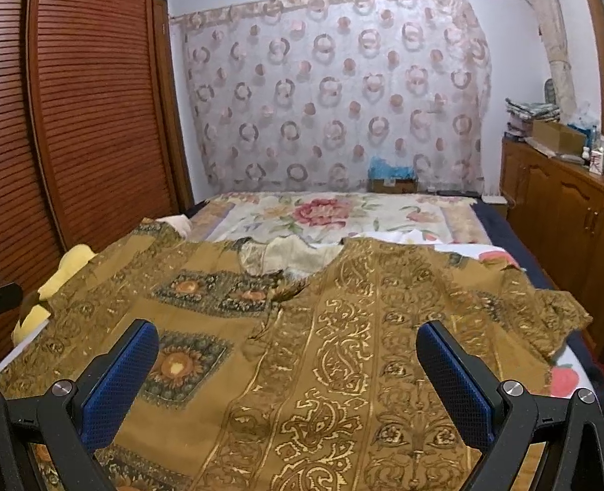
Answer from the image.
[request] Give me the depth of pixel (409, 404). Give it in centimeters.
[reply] 19.0
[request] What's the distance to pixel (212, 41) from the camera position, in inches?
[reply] 74.7
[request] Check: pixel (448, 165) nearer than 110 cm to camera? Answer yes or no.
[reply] No.
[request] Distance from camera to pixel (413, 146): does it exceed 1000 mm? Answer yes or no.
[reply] Yes.
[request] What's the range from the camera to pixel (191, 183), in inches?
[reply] 96.3
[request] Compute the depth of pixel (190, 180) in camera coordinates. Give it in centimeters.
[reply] 243.8
